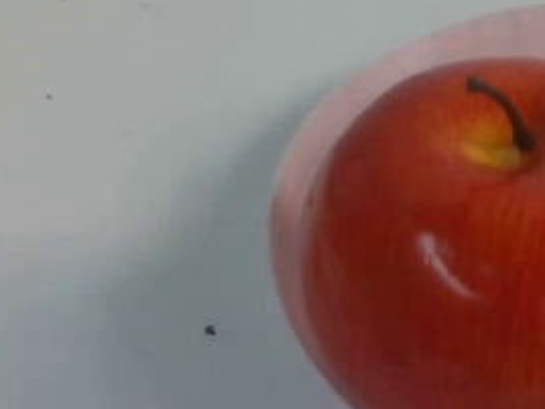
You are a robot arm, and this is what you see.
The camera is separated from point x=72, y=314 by 29.4 cm.
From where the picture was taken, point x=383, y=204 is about 21.1 cm away.
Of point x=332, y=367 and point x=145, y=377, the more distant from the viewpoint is point x=145, y=377.
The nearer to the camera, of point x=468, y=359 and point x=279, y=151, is point x=468, y=359.
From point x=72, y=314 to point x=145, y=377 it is 2.8 cm.
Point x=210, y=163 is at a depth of 33.3 cm.
